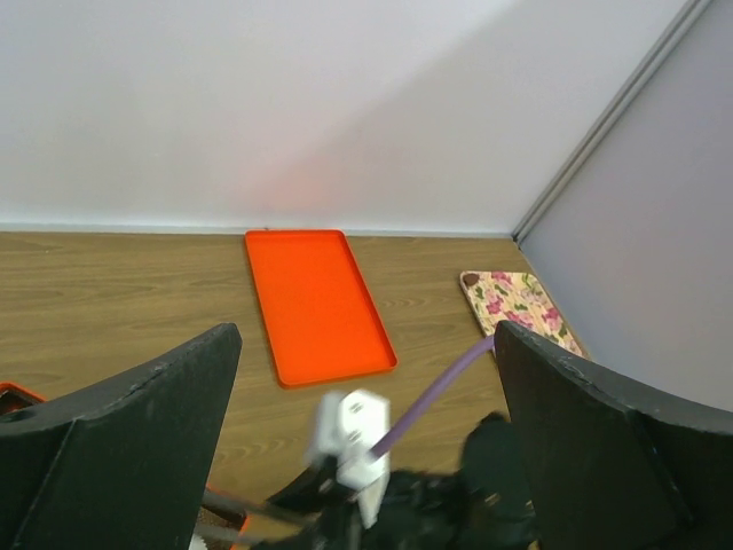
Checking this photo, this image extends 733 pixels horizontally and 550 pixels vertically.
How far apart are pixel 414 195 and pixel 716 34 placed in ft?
1.93

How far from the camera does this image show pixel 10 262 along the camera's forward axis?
641 mm

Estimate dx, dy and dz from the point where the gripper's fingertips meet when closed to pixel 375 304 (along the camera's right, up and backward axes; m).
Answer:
(0.010, -0.029, -0.663)

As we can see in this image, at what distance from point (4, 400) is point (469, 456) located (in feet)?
1.70

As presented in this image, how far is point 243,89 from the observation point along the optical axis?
0.65 m

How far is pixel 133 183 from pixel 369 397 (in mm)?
594

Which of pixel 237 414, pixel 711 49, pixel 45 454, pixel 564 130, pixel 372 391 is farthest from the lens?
pixel 564 130

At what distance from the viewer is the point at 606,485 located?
81 millimetres

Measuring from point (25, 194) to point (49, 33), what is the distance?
0.25 m

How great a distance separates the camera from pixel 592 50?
2.611 feet

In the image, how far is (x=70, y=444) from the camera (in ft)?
0.22

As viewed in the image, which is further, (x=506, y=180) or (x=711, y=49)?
(x=506, y=180)

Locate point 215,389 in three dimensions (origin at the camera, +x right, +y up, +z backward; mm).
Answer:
(-44, -31, -127)

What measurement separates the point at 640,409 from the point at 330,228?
0.87 meters

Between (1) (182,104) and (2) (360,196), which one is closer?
(1) (182,104)

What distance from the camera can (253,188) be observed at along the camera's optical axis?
78.6 centimetres

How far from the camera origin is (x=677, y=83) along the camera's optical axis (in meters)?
0.82

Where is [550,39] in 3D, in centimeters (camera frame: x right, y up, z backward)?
(30.4, 40.4, -75.0)

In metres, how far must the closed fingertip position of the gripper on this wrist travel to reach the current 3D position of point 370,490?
0.16

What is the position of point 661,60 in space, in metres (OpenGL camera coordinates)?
(0.550, 0.413, -0.837)

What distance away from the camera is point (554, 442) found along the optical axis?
0.337 ft

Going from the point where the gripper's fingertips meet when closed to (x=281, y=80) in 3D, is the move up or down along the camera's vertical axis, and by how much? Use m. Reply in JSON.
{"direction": "up", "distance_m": 0.307}

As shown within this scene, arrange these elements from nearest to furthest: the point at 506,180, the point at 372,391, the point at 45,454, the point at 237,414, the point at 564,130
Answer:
1. the point at 45,454
2. the point at 237,414
3. the point at 372,391
4. the point at 564,130
5. the point at 506,180

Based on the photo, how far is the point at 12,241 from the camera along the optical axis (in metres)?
0.66

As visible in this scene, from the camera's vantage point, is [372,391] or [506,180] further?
[506,180]

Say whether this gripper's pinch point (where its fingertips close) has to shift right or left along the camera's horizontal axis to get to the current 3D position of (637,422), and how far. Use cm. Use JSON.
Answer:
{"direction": "right", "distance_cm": 4.5}

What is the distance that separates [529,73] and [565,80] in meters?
0.09
